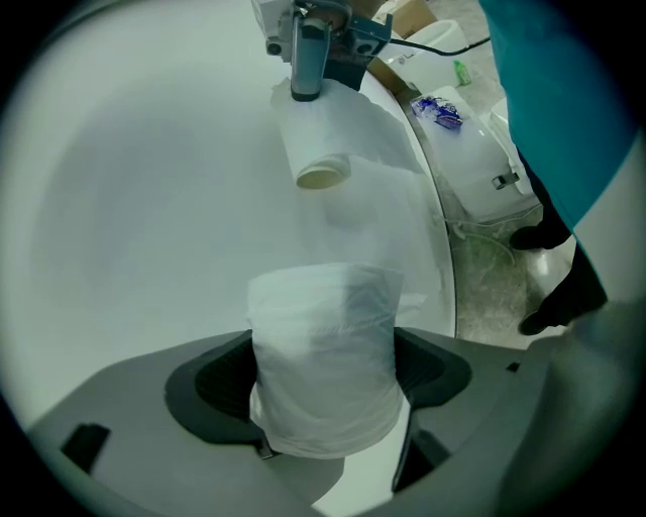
Q: Can you tell how far the spot at pixel [271, 199] is from the camera?
A: 18.5 cm.
Q: What distance is the spot at pixel [291, 223] from the camera at?
A: 19.9 cm.
Q: the depth at the spot at pixel [294, 185]?
A: 21.1 cm.
Q: Is it the case that the spot at pixel [222, 142] lies farther from the camera than the spot at pixel [357, 209]? (yes/no)
A: No.
Q: Estimate the distance from the camera to the spot at pixel [213, 193].
A: 14.2 cm.
Q: So is the spot at pixel [249, 274] further from the camera than 20 cm, would you say? (yes/no)
A: No.
